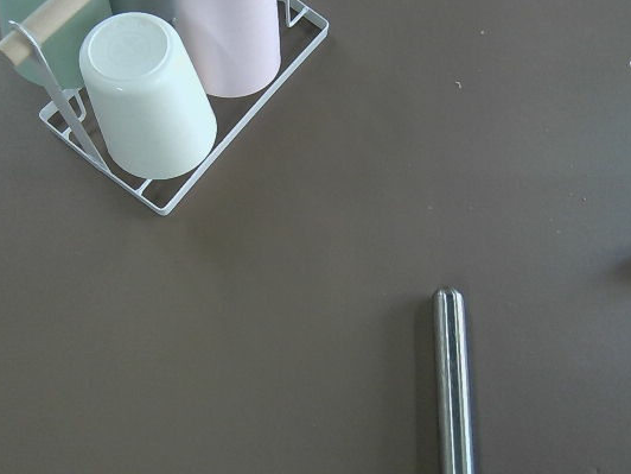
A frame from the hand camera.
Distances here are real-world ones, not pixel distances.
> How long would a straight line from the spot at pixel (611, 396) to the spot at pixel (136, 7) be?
Roughly 46.1cm.
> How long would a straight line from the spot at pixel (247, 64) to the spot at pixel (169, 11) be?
Roughly 7.8cm.
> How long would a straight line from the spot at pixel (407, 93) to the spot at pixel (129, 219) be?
Roughly 26.5cm.
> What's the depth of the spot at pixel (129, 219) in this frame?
Around 43.6cm.
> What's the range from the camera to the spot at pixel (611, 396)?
Looks like 44.5cm.
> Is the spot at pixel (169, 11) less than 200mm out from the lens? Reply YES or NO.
NO
